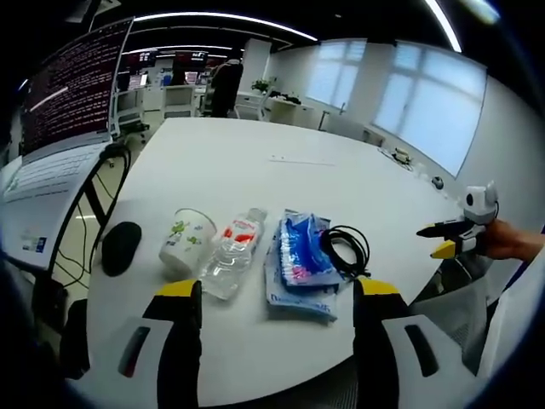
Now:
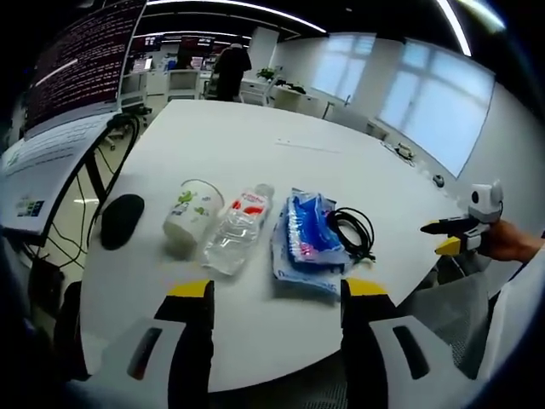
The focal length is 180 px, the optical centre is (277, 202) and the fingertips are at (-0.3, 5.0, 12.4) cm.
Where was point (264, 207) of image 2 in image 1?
[255, 233]
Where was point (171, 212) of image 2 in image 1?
[166, 242]
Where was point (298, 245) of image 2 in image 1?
[291, 269]
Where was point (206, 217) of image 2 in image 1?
[199, 246]
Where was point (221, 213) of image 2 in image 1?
[215, 240]
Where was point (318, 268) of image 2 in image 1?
[311, 290]
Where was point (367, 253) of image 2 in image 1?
[362, 270]
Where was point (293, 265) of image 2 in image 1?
[286, 288]
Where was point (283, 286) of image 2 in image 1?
[276, 309]
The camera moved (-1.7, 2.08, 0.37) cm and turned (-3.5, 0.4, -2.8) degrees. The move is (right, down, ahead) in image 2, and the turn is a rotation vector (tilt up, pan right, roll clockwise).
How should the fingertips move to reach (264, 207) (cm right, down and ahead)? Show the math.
Match in image 1: (255, 233)
Lens distortion: small
Without the rotation = (255, 233) rotated by (3.5, -0.4, 2.8) degrees = (253, 221)
Shift in y = 221 - 207 = 14 px
Pixels from centre = 221 - 202 = 19 px
Depth = (focal length * move down - pixels from centre * move ahead) / shift = (180 * 2.08 - 19 * 0.37) / 14 = (374.4 - 7.03) / 14 = 367.37 / 14 = 26.2 cm
Right of the camera = (x - centre x) * depth / focal length = (264 - 277) * 26.2 / 180 = -1.9 cm
Down from the camera = (y - centre y) * depth / focal length = (207 - 202) * 26.2 / 180 = 0.7 cm
Offset = (right, down, depth) - fingertips = (-1.9, 0.7, 26.2) - (-0.3, 5.0, 12.4) = (-1.6, -4.3, 13.8) cm
Between the fingers? no
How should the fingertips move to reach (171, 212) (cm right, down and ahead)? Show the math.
Match in image 1: (166, 242)
Lens distortion: too large to triangulate
Estimated depth ≈ 19.8 cm
Right of the camera ≈ -13.3 cm
Down from the camera ≈ 1.2 cm
Offset = (right, down, depth) - fingertips = (-13.3, 1.2, 19.8) - (-0.3, 5.0, 12.4) = (-13.0, -3.8, 7.4) cm
Between the fingers? no
